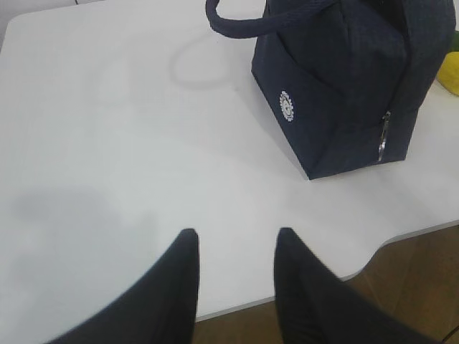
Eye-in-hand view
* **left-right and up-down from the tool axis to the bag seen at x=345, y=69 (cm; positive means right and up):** [9.2, 3.7]
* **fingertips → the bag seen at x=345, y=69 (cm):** 22.5
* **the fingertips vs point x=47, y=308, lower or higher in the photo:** higher
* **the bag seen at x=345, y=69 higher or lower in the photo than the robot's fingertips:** higher
